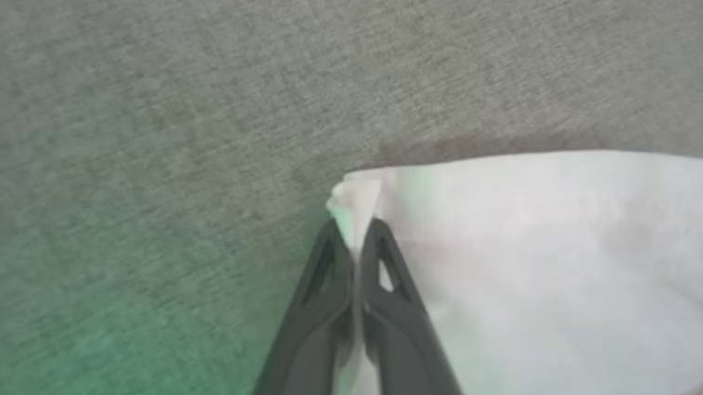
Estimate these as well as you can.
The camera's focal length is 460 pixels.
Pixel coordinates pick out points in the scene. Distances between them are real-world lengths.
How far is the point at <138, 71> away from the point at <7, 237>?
4.1 cm.

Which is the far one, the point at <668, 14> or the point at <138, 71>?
The point at <668, 14>.

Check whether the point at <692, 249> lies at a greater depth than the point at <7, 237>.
Yes.

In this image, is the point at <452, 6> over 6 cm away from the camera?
Yes.

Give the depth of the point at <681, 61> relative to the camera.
13.3 cm.

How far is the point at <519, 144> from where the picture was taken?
11.7 cm.

